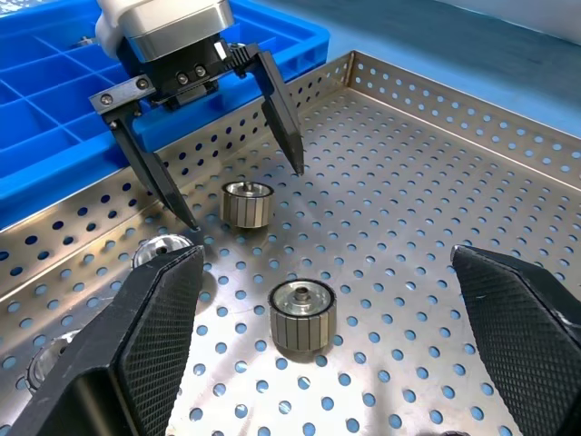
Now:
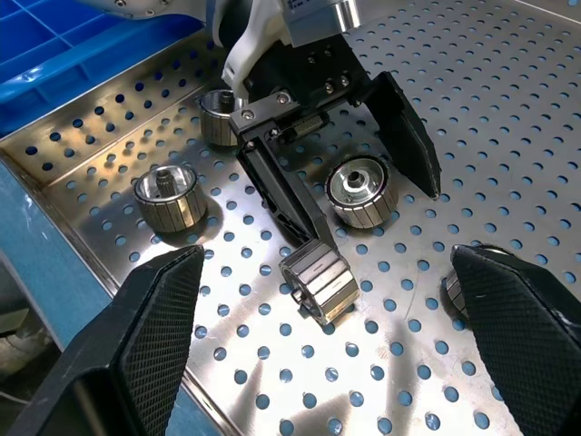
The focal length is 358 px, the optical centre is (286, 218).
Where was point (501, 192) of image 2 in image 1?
[455, 343]
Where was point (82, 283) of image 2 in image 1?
out of view
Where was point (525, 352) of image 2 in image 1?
on the gripper
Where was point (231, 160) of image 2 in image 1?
hidden
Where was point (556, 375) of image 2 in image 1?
on the gripper
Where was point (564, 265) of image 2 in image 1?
out of view
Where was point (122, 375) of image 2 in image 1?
on the gripper
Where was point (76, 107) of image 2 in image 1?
out of view
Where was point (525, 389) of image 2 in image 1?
on the gripper
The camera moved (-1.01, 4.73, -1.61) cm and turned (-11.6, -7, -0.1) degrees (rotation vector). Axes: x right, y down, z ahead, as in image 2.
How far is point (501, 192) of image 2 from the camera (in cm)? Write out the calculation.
Match in image 1: (455, 343)
Lens distortion: small
With the camera's turn undone = (455, 343) rotated by (11.6, 7, 0.1) degrees = (502, 272)
Disparity in y = 272 - 192 = 80 px
Pixels from centre = 272 - 218 = 54 px
Depth = (focal length · move down - pixels from centre · move ahead) / disparity = (358 · 4.73 - 54 · (-1.61)) / 80 = (1693.34 - (-86.94)) / 80 = 1780.28 / 80 = 22.3 cm
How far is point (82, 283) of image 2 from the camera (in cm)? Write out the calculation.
Match in image 1: out of view, so can't triangulate
Depth by eye ≈ 18.8 cm
